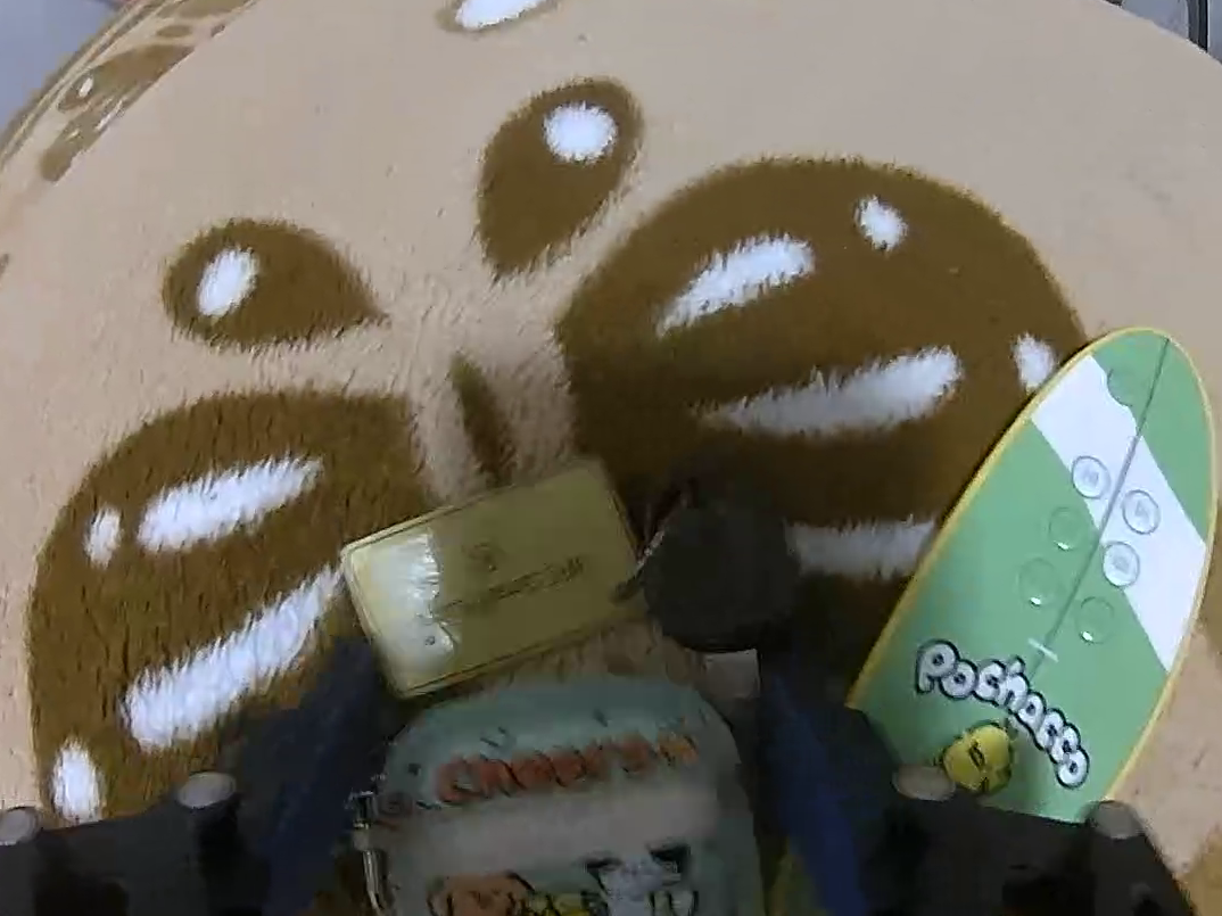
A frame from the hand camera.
Give me a length estimate for the yellow tag located at (504, 576). -> roughly 47 millimetres
More than 40 millimetres wide: is that true of the yellow tag located at (504, 576)? Answer yes or no. -> no
